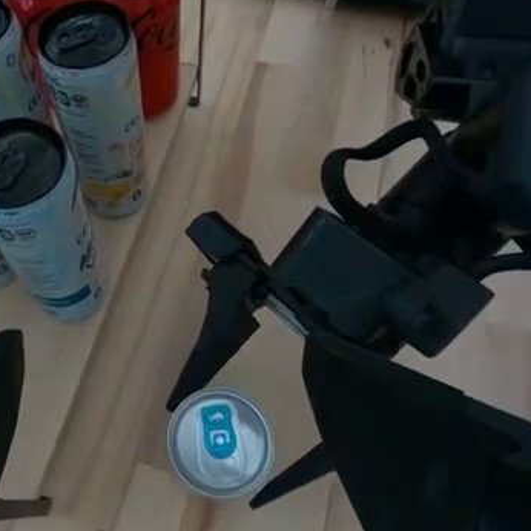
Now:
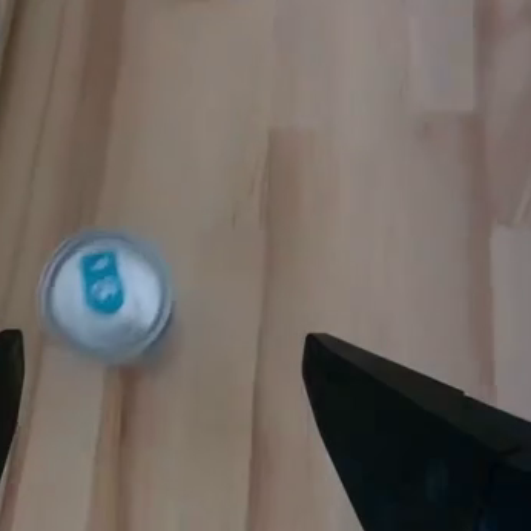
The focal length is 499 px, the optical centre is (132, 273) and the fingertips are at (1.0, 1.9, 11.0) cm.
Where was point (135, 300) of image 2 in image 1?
[244, 452]
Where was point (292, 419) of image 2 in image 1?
out of view
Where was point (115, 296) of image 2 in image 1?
[228, 445]
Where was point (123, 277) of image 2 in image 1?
[237, 432]
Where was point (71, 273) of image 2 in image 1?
[194, 417]
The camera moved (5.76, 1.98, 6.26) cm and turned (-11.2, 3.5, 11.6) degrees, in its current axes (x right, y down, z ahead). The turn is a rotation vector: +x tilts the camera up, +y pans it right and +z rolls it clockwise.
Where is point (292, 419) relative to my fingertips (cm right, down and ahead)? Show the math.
Same point in image 1: out of view, so can't triangulate
Depth by eye ≈ 29.6 cm
Right of the camera = (x - centre x) × depth / focal length = (292 - 132) × 29.6 / 499 = 9.5 cm
Down from the camera = (y - centre y) × depth / focal length = (419 - 273) × 29.6 / 499 = 8.7 cm
From the fingertips = (right, down, depth) - fingertips = (9.5, 8.7, 29.6) - (1.0, 1.9, 11.0) = (8.5, 6.8, 18.6) cm
Would the fingertips close on that exact spot? no
